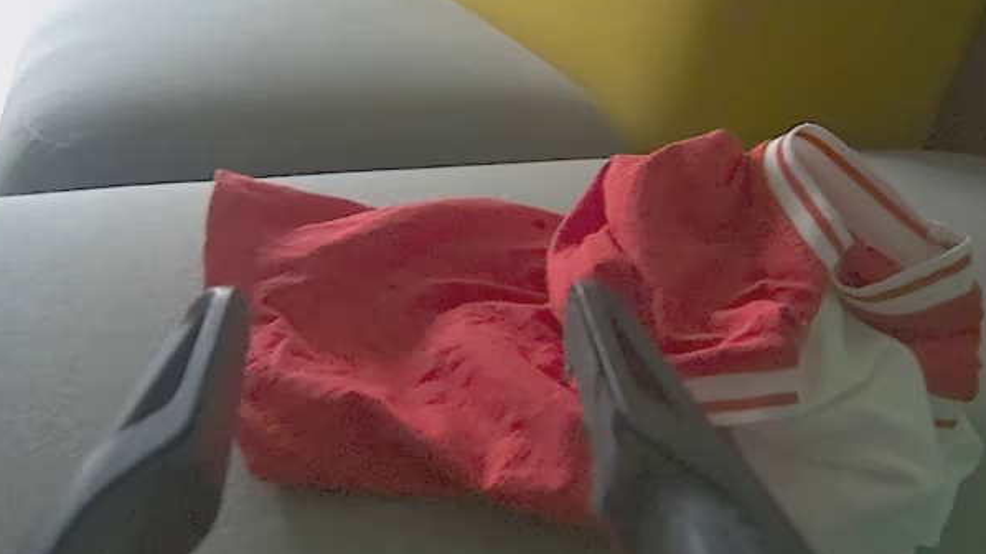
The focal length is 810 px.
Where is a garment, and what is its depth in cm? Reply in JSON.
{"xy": [798, 291], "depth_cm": 28.2}
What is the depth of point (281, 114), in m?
0.693
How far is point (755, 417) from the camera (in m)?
0.259
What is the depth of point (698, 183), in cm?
32.7
